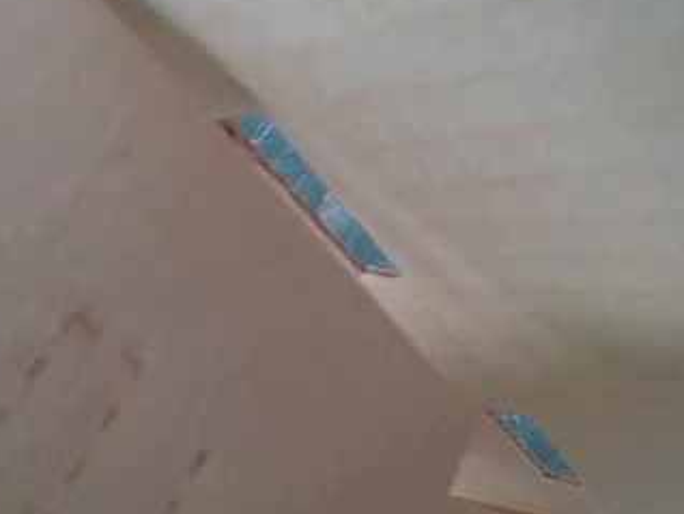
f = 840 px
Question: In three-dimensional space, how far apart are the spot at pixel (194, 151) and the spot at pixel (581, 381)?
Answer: 0.040 meters

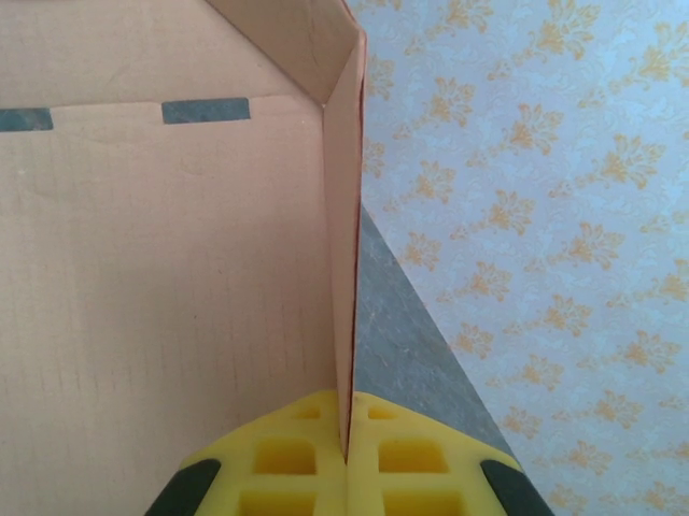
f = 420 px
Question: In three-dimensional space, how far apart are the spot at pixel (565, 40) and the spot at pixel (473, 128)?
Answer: 0.117 meters

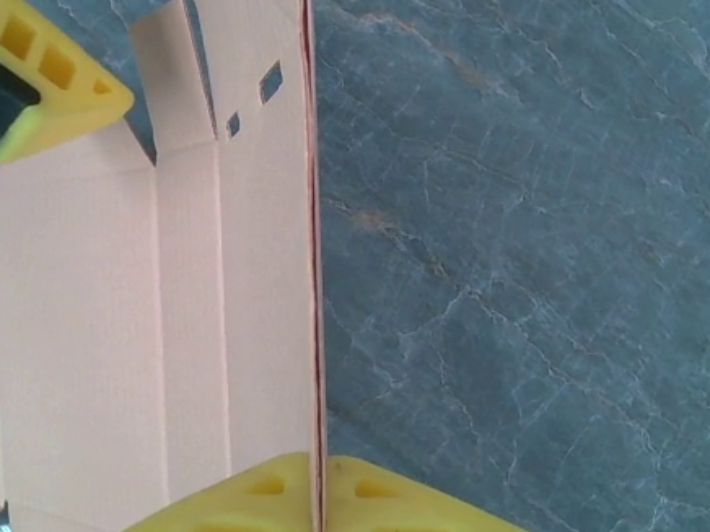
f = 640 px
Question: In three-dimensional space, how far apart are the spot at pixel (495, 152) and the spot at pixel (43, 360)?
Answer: 0.246 meters

